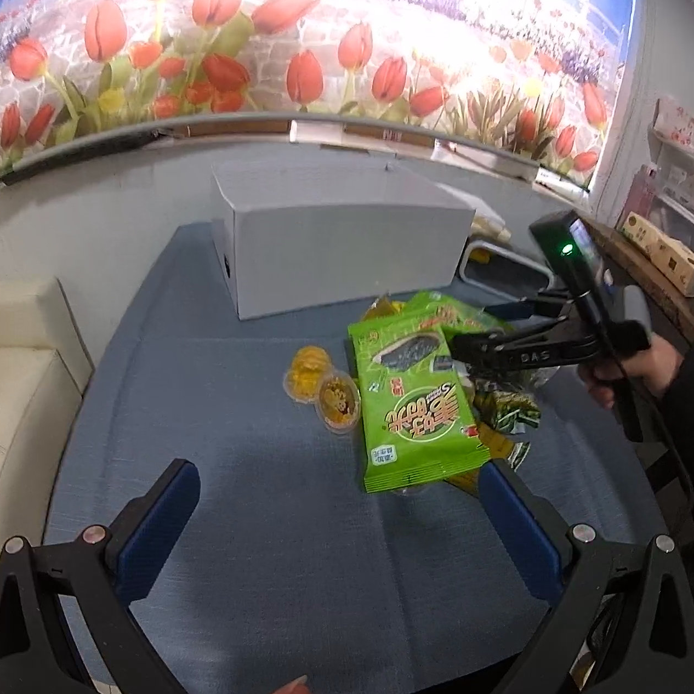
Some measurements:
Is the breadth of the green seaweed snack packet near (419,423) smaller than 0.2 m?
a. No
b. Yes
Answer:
b. Yes
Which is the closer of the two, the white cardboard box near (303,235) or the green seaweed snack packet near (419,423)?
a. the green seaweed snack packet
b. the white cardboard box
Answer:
a. the green seaweed snack packet
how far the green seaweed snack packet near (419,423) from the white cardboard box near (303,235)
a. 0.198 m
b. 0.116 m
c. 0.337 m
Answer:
a. 0.198 m
